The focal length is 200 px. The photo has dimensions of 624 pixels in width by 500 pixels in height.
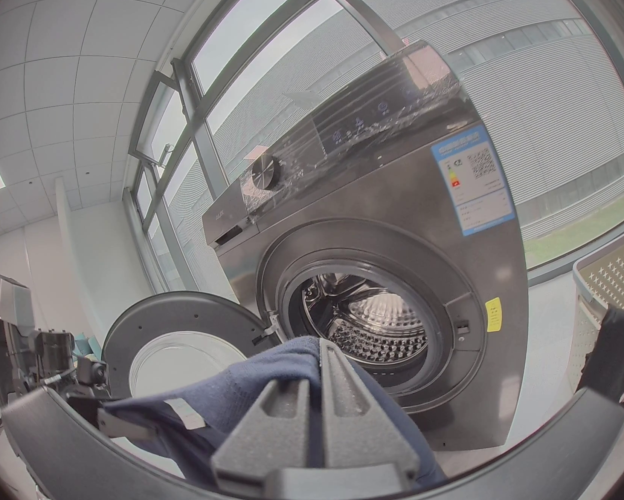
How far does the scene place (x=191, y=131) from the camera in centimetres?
134.8

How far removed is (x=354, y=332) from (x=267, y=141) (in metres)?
1.229

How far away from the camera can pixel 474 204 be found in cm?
17.7

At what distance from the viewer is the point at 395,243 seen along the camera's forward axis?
0.248 metres

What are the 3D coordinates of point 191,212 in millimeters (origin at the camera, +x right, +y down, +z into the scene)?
(-1344, -400, 1942)

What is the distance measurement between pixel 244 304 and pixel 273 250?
0.735 feet

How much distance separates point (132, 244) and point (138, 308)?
13.070ft

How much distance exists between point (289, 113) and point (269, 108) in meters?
0.187

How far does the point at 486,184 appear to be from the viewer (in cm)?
16.3

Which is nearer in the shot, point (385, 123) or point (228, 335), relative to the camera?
point (385, 123)

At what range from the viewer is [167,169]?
76.22 inches

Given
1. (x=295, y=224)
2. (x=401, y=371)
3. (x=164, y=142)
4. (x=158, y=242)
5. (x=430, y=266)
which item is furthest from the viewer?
(x=158, y=242)

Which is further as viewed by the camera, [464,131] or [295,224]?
[295,224]

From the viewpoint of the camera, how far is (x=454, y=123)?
0.157 meters

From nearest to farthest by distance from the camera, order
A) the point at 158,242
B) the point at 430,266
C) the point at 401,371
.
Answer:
the point at 430,266 < the point at 401,371 < the point at 158,242

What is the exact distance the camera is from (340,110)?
0.215 m

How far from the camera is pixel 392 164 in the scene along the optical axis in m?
0.210

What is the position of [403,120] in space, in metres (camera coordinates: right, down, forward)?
(0.102, -0.142, 0.178)

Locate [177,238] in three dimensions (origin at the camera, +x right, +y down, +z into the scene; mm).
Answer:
(-1840, -132, 2351)

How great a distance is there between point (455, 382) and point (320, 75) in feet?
4.531

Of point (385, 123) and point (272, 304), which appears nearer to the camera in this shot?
point (385, 123)

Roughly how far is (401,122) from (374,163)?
0.192 ft

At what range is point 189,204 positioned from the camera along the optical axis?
1.914 m
